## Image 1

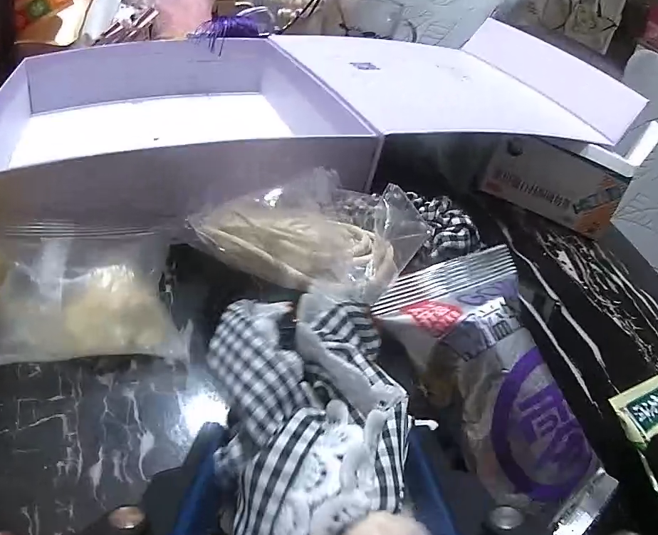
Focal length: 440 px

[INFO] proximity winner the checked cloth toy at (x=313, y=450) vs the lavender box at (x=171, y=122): checked cloth toy
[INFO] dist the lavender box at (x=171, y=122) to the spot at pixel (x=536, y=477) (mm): 325
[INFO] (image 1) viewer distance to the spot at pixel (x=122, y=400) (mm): 146
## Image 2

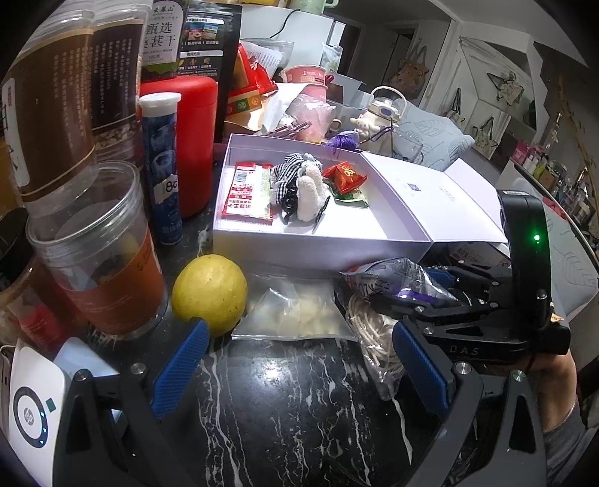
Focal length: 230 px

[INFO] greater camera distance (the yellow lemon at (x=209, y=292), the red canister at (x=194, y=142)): red canister
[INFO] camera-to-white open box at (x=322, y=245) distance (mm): 190
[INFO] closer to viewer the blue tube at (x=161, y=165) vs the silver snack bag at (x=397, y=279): blue tube
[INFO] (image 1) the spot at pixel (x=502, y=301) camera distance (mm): 142
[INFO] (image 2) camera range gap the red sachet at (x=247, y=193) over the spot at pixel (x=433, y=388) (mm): 214
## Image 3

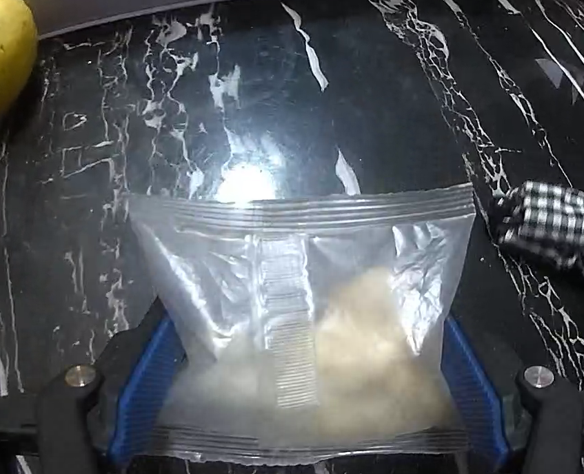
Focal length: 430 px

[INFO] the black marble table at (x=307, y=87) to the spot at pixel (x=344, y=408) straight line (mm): 129
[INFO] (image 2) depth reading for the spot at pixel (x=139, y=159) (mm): 135
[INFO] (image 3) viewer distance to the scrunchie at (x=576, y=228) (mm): 124
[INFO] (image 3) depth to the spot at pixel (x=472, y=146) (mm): 163
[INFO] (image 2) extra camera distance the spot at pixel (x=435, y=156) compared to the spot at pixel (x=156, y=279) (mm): 430
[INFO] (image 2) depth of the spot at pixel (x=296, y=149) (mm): 338
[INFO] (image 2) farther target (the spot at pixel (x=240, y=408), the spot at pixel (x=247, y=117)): spot at pixel (x=247, y=117)
